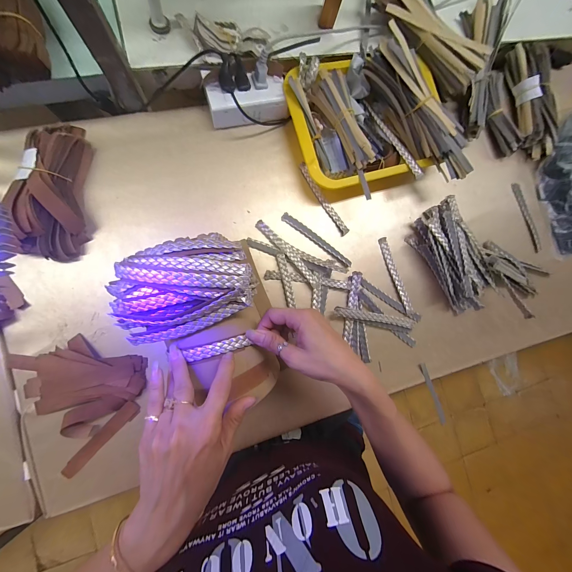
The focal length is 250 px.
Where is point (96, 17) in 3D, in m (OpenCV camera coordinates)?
(-0.202, -0.286, 0.262)

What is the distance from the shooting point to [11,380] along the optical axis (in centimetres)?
33.2

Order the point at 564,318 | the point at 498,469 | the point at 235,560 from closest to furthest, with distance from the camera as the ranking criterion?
the point at 235,560 < the point at 564,318 < the point at 498,469

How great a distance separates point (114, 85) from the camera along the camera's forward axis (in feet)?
1.094

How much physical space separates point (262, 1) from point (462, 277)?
1.757 feet

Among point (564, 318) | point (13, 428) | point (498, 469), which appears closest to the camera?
point (13, 428)

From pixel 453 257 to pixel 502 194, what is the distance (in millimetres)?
204

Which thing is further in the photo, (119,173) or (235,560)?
(119,173)

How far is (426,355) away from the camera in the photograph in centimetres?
41.1

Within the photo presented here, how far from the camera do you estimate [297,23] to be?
15.42 inches

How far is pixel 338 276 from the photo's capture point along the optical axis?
0.404m

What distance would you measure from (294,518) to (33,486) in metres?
0.367

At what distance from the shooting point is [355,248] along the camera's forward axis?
414 mm

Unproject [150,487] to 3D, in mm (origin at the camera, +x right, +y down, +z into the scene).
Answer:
(-110, 164, 200)

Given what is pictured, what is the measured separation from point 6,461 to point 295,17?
0.765m

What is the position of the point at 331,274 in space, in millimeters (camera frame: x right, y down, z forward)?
(75, -18, 401)

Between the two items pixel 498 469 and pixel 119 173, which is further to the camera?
pixel 498 469

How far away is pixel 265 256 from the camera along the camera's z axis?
390mm

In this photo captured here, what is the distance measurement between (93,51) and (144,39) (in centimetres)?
10.3

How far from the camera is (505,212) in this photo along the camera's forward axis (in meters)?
0.460

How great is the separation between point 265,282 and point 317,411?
21.2 cm

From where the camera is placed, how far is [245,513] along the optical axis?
230 millimetres
